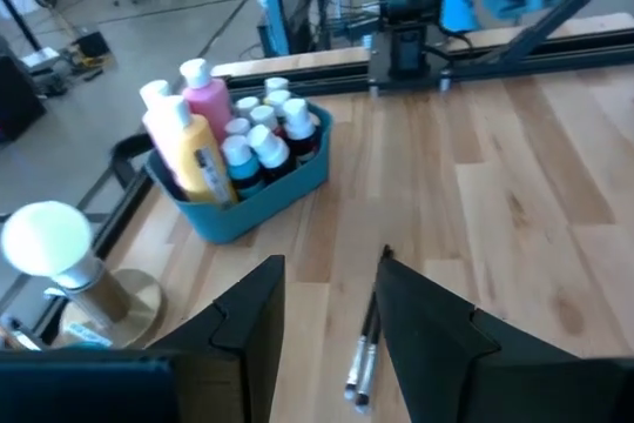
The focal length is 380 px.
Question: which way to nudge the arm for the grey-blue bin @ [295, 186], left or right
Answer: left

Question: Suppose you drive the end effector forward by 23cm. Would you still come up short of the grey-blue bin @ [295, 186]? Yes or no?
Answer: yes

